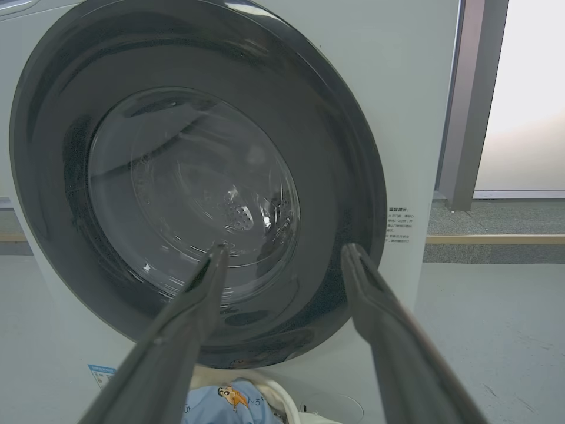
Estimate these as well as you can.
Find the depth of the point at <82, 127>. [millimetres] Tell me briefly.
Estimated at 357 millimetres.
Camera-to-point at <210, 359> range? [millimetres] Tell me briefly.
The camera is 432 millimetres from the point at <210, 359>.
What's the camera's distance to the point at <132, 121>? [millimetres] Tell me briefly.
Somewhere near 366 millimetres.
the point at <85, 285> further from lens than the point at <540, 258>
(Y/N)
N
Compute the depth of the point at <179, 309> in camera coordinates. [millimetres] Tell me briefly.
Estimated at 77 millimetres.
